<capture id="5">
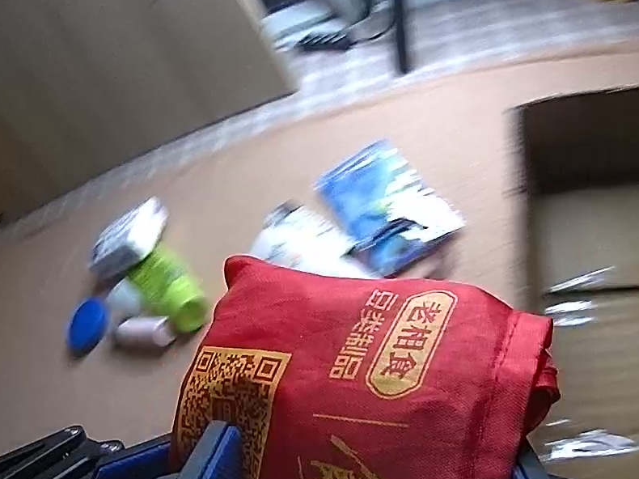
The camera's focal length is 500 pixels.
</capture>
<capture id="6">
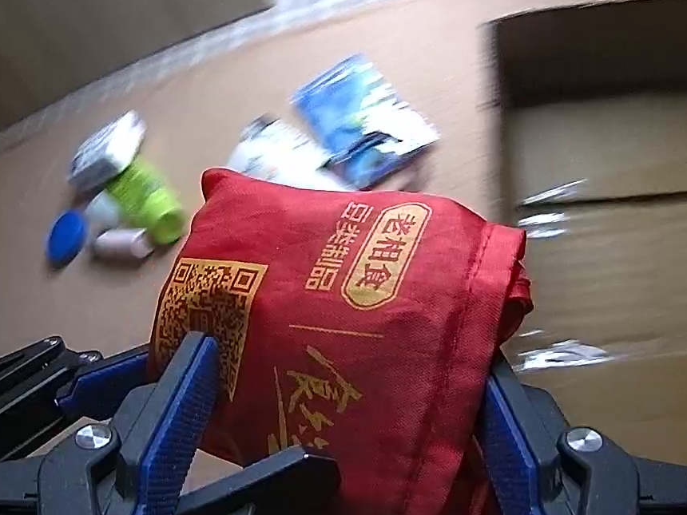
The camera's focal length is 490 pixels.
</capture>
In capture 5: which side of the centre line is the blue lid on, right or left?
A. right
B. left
B.
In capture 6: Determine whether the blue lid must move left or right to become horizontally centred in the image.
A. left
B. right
B.
